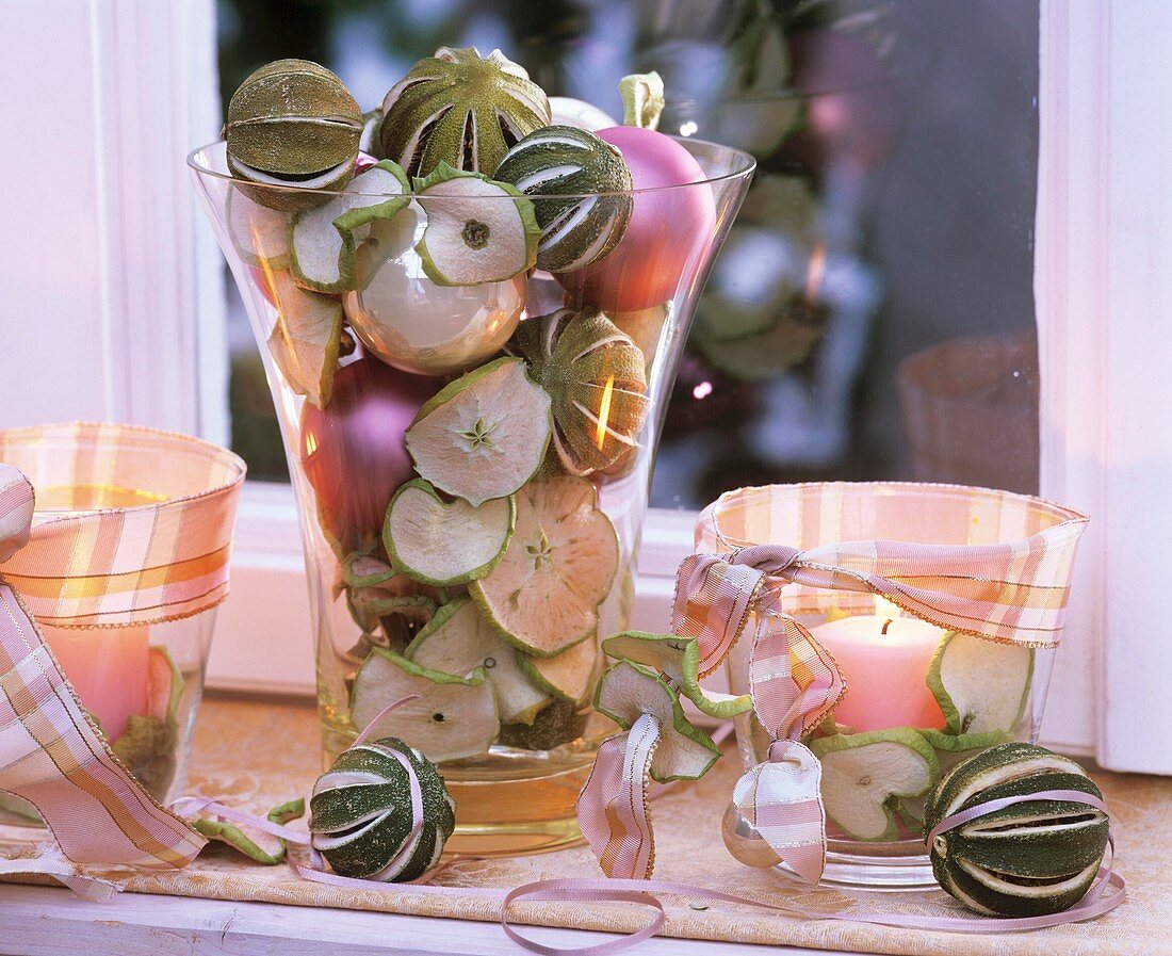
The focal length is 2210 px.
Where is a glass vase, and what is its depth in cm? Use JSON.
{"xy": [558, 502], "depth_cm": 78.2}
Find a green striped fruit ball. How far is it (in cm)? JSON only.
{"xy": [1018, 835], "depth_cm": 71.3}
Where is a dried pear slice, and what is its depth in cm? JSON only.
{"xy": [551, 569], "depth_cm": 78.5}
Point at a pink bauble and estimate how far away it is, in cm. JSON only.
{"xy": [360, 446], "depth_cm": 77.1}
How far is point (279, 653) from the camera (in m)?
0.942
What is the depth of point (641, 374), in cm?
77.9
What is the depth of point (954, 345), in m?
0.906
